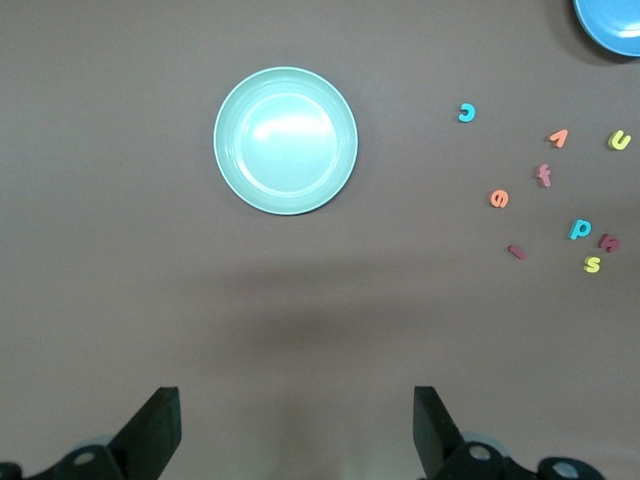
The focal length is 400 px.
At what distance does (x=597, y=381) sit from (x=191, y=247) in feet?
2.24

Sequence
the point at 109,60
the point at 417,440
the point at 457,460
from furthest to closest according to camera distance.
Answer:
the point at 109,60
the point at 417,440
the point at 457,460

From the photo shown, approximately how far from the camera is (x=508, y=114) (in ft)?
1.86

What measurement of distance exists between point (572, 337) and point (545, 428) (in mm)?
164

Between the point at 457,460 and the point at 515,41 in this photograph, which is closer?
the point at 457,460

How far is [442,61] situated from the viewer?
1.816ft

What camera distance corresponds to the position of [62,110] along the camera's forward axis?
558 mm

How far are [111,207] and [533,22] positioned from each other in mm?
654

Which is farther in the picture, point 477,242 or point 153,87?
point 477,242

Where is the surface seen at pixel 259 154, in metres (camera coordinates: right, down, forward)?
(-0.086, -0.122, 0.564)

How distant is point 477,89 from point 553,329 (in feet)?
1.28

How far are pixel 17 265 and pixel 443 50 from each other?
2.286ft

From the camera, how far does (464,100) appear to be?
563 millimetres

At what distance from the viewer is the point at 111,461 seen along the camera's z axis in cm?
10.2

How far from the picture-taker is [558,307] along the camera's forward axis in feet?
2.02

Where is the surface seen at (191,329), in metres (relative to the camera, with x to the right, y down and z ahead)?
(-0.199, 0.138, 0.614)

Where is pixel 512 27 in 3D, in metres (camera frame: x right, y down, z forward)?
(0.268, -0.296, 0.547)

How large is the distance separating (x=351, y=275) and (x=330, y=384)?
0.18 metres

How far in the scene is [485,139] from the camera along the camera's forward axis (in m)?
0.57

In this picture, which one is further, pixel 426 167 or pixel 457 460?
pixel 426 167

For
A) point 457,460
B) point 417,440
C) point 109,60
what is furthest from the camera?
point 109,60

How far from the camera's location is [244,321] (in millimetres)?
613

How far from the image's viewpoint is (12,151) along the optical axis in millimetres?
567
